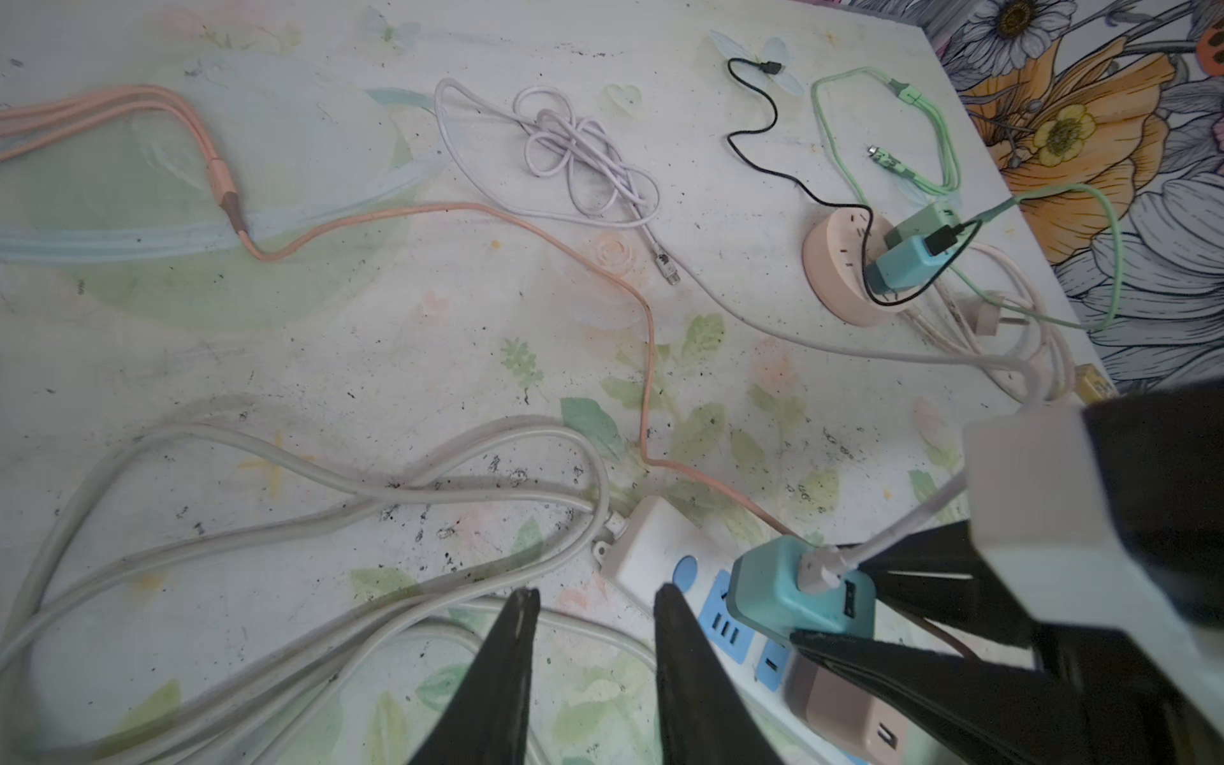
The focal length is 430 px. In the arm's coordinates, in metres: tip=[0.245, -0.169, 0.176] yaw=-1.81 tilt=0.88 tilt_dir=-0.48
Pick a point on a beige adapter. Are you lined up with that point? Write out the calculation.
Beige adapter: pixel (842, 708)
Going straight down, the gripper lands at: (508, 578)
Gap right in the picture ≈ 0.153 m
Gap up in the picture ≈ -0.052 m
Picture right, in the arm's axes = (cos(yaw), sin(yaw)) = (cos(-1.81), sin(-1.81)) = (-0.237, -0.972)
Picture up, in the arm's axes = (-sin(yaw), cos(yaw)) = (0.972, -0.237)
Move = gap right × picture right + gap up × picture up = 0.153 × (-0.237, -0.972) + (-0.052) × (0.972, -0.237) = (-0.087, -0.136) m
Goal = tip + move = (0.245, -0.169) + (-0.087, -0.136) = (0.158, -0.305) m
Distance to move = √((-0.087)² + (-0.136)²) = 0.161 m
Lined up (within 0.02 m)? 0.161 ≥ 0.02, so no
